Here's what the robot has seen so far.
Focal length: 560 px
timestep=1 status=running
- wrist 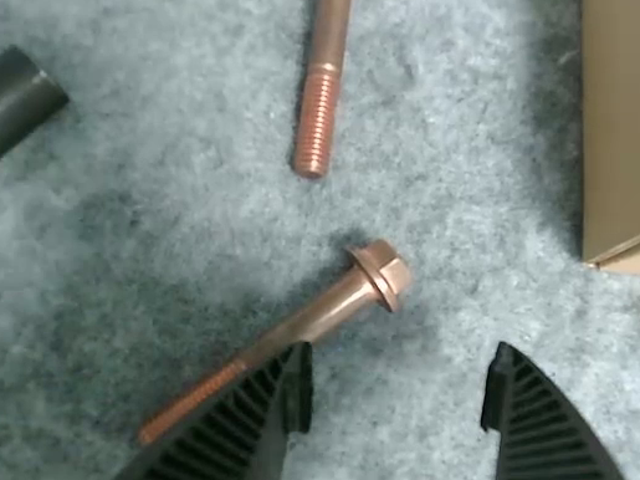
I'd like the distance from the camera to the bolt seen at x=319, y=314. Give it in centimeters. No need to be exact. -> 13
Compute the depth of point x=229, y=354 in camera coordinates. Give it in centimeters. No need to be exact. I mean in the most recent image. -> 14
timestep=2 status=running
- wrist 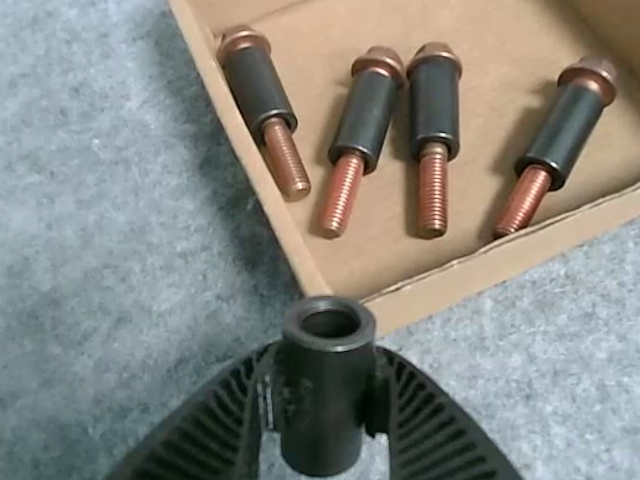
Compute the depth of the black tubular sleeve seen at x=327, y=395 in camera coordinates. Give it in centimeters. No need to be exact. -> 11
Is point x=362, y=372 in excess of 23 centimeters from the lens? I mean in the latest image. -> No
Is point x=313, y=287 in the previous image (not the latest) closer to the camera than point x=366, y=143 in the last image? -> Yes
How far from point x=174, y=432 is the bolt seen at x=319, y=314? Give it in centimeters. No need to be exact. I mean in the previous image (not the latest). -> 5
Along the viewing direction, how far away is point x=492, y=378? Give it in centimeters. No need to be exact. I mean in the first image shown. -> 11
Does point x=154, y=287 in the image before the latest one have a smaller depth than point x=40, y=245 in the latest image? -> Yes
